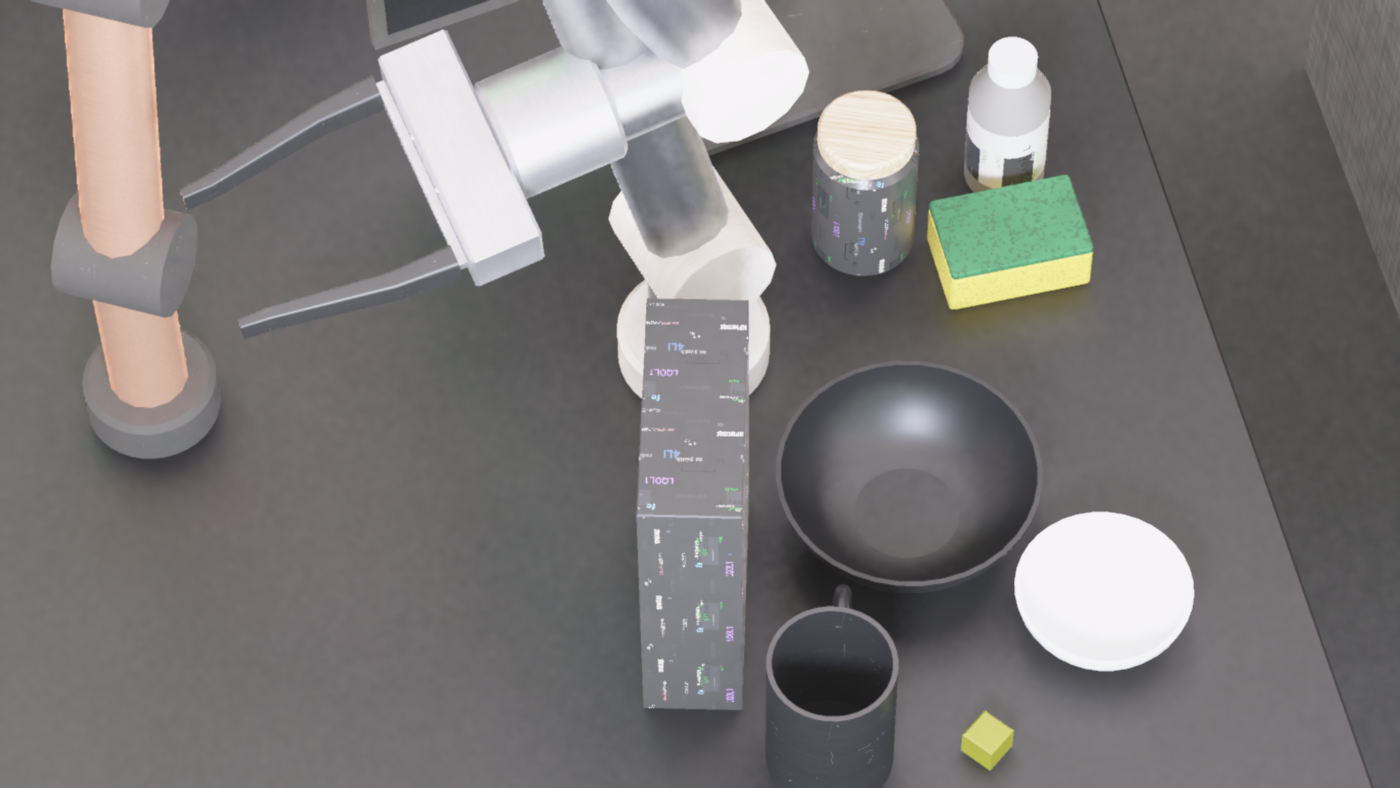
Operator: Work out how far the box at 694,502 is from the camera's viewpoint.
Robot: 2.56m.
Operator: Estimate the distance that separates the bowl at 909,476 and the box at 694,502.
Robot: 0.29m.
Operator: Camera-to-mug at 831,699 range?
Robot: 2.73m.
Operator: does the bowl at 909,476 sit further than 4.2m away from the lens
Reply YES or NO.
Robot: NO.
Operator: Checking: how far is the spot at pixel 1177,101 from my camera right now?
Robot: 3.74m.
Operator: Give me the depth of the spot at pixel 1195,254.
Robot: 3.66m.
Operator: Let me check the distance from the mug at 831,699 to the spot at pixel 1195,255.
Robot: 1.02m.
